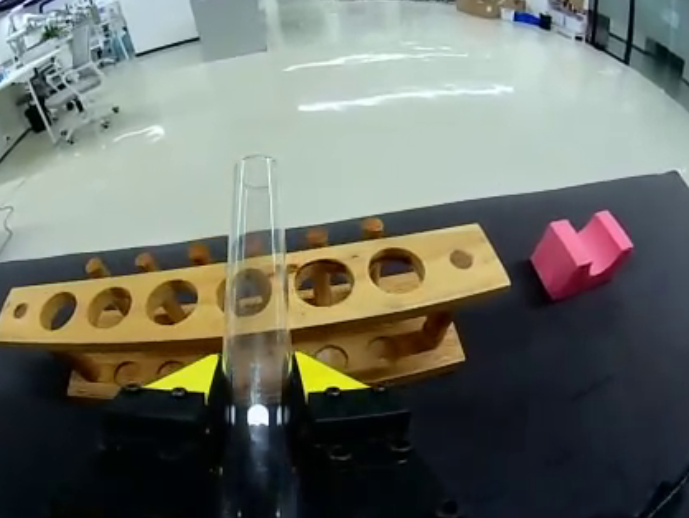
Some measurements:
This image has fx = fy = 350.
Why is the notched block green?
The notched block is actually pink, not green.
Looking from the camera, how much further away is the wooden rack located at column 421, row 352 than the point at column 445, row 459 (centimetres)? Roughly is fine. Digits only.
3
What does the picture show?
A gripper with yellow fingertips holds a clear glass tube in front of a wooden rack with round holes, with a pink notched block on the same black surface and a shiny-floored room behind.
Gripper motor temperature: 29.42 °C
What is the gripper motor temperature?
29.42 °C
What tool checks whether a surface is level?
A spirit level
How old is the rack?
I can't tell the rack's age from a photo.
